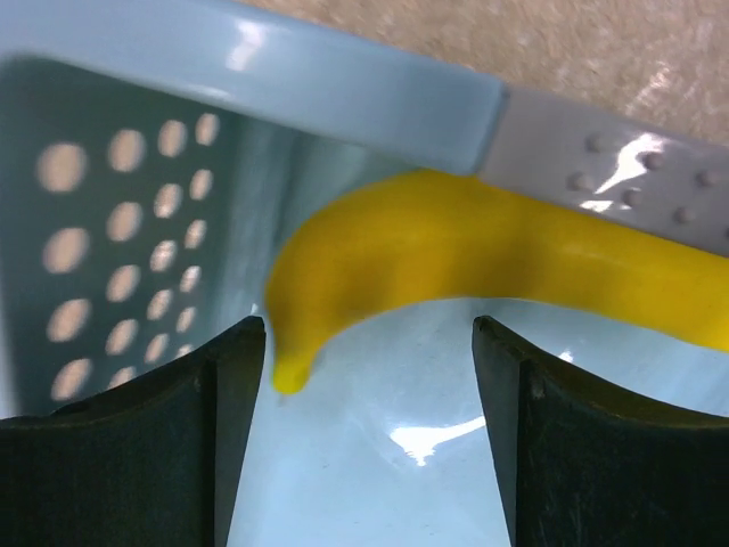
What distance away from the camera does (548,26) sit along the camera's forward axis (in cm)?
11.1

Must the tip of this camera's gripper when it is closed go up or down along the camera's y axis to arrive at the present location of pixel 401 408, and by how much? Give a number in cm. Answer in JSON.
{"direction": "down", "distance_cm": 3.4}

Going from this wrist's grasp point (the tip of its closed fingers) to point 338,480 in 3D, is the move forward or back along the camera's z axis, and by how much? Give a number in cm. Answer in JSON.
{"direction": "forward", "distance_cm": 4.4}

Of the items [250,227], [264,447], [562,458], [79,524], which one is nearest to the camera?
[79,524]

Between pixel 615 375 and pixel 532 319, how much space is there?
0.039 meters

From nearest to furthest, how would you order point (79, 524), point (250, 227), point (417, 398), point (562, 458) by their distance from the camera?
1. point (79, 524)
2. point (562, 458)
3. point (250, 227)
4. point (417, 398)

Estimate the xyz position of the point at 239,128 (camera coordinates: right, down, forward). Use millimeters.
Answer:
(-39, -45, 132)

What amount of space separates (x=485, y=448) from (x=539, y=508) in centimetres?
8.7

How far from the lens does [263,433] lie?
0.186 metres

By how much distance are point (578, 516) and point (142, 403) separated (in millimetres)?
78

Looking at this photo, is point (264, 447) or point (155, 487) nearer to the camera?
point (155, 487)

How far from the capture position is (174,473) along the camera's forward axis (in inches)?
3.24

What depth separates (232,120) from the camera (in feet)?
0.421

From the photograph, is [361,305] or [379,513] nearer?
[361,305]

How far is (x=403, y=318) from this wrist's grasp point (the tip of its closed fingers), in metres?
0.013

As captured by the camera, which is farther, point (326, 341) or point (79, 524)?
point (326, 341)

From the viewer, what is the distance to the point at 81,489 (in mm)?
58

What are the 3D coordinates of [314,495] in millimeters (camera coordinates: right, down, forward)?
(-26, 97, 200)

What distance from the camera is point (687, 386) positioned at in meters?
0.156

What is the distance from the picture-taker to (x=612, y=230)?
108 millimetres

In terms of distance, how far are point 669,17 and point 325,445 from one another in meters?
0.179

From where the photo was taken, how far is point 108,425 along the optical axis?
2.48 inches

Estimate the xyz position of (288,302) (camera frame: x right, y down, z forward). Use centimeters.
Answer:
(-2.7, 0.7, 14.3)

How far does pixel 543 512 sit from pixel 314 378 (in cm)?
9.8

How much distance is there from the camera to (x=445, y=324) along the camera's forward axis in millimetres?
154

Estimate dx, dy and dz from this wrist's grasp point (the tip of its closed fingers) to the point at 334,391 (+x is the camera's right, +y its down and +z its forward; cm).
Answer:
(-1.3, 2.7, 2.2)
